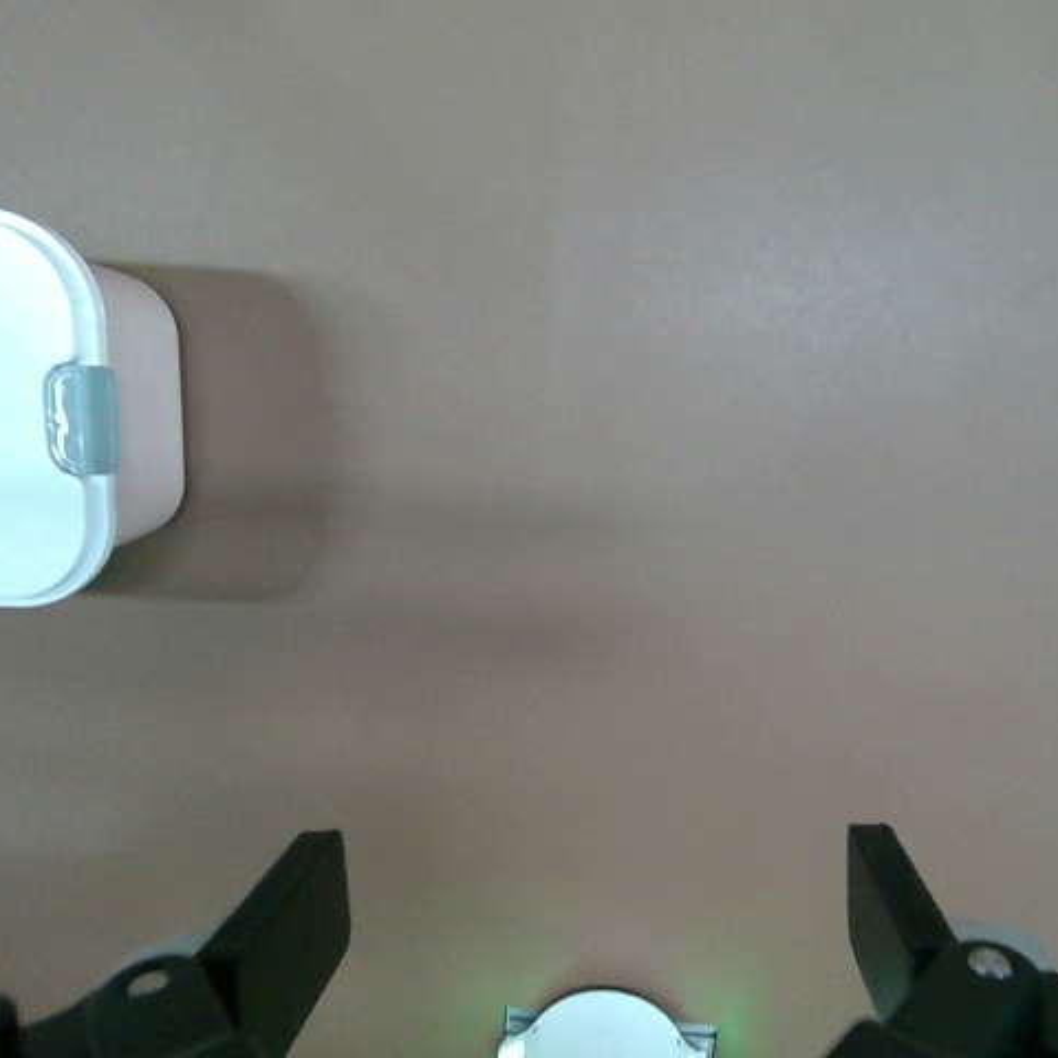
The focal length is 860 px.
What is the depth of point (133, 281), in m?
0.598
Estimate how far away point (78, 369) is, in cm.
49.0
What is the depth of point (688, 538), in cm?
66.7
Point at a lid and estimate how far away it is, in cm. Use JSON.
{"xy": [29, 386], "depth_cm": 49.4}
